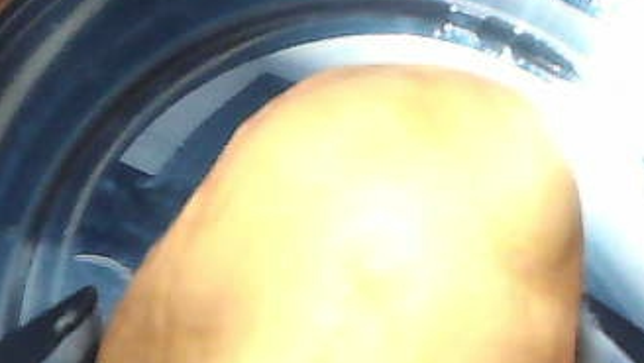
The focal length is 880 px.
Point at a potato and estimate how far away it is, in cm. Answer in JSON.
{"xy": [340, 318], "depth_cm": 9.7}
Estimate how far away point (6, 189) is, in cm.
17.7
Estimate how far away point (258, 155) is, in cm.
10.7
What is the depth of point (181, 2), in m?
0.18
